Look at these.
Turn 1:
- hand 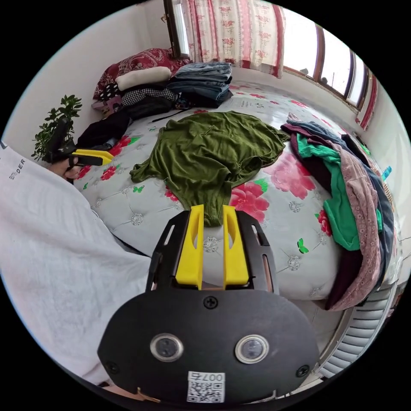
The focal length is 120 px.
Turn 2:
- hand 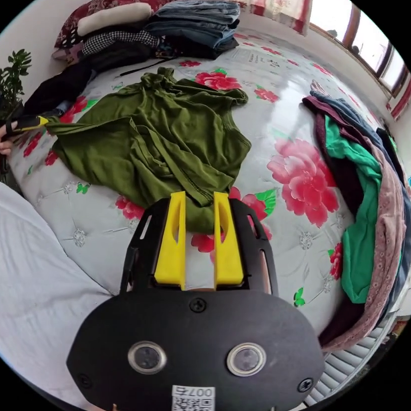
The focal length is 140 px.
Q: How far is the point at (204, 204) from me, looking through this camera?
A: Approximately 0.231 metres
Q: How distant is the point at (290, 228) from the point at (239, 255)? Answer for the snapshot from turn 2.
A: Approximately 0.229 metres
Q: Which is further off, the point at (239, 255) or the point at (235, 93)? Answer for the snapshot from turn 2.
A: The point at (235, 93)
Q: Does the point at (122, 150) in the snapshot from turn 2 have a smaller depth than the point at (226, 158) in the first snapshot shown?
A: Yes
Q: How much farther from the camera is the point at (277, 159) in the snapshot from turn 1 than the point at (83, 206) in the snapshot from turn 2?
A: 0.157 metres
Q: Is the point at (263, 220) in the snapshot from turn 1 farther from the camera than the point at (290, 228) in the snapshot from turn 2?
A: Yes
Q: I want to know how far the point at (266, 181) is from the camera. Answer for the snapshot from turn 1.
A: Approximately 0.338 metres
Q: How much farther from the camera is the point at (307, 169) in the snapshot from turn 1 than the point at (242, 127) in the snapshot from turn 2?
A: 0.051 metres
